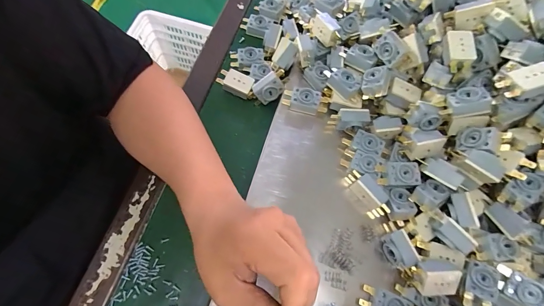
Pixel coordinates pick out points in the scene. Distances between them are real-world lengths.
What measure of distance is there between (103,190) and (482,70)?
46.0cm

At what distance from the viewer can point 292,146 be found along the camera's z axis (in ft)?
1.185

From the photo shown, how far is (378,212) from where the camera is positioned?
1.118ft

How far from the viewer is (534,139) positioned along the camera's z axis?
0.988 ft

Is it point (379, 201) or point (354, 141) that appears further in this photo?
point (354, 141)

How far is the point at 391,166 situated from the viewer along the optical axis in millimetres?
323

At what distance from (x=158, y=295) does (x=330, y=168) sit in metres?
0.240

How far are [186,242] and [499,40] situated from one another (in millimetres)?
422

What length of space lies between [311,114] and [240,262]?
237mm

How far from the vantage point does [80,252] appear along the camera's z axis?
12.60 inches

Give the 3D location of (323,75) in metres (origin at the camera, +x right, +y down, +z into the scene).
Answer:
(0.068, -0.101, 0.377)

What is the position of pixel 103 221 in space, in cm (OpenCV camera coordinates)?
(-19.5, 8.0, 33.4)

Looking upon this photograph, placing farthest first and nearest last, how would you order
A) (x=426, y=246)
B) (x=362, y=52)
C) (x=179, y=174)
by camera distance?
(x=362, y=52) > (x=426, y=246) > (x=179, y=174)

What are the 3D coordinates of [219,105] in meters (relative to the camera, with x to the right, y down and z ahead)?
(-0.075, -0.066, 0.407)

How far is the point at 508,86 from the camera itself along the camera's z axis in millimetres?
301

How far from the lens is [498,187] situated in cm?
31.9

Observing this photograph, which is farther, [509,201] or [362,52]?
[362,52]

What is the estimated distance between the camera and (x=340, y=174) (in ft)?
1.160

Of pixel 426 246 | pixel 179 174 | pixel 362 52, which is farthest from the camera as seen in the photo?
pixel 362 52

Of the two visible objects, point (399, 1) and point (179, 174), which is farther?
point (399, 1)

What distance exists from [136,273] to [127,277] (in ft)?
0.033

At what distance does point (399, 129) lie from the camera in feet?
1.156

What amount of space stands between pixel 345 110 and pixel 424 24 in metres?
0.134
